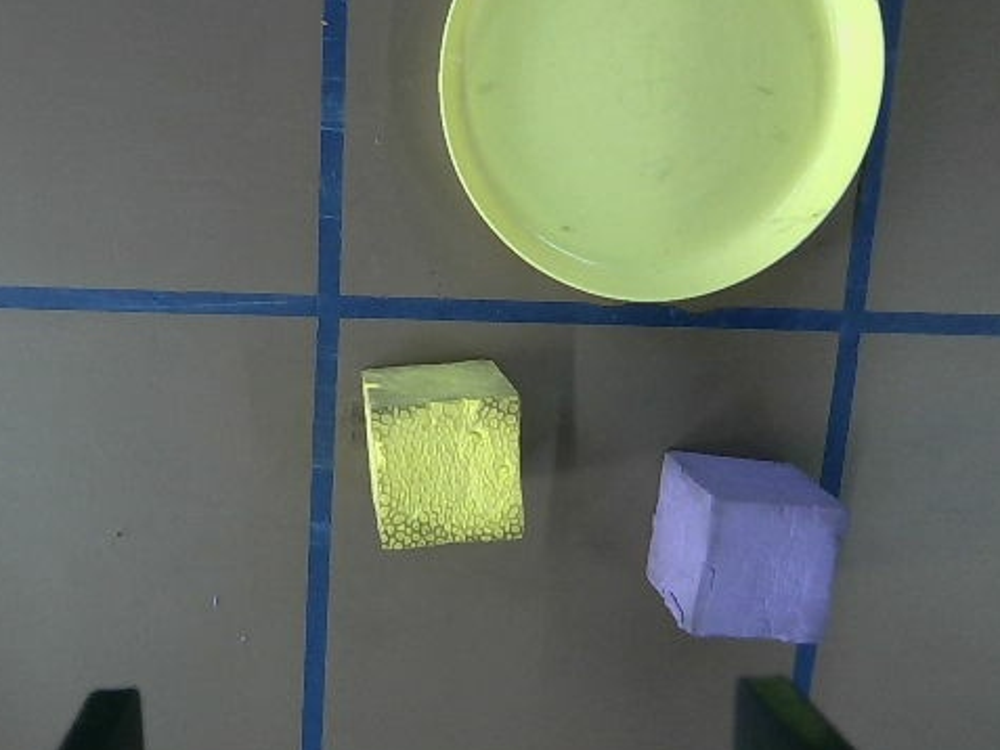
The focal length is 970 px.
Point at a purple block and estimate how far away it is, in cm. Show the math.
Pixel: (747, 533)
Opposite edges: (652, 536), (834, 563)
Apparent span = √((834 − 652)² + (563 − 536)²) = 184 px
Real span ≈ 7.7 cm
Depth = focal length × real span / apparent span = 970 × 7.7 / 184 = 40.6 cm
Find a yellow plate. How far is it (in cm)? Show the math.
Pixel: (663, 55)
Opposite edges: (441, 70), (881, 70)
Apparent span = 881 − 441 = 440 px
Real span ≈ 18.4 cm
Depth = focal length × real span / apparent span = 970 × 18.4 / 440 = 40.6 cm
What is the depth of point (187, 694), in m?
0.468
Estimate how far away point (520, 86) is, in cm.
41.4
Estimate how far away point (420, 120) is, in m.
0.418
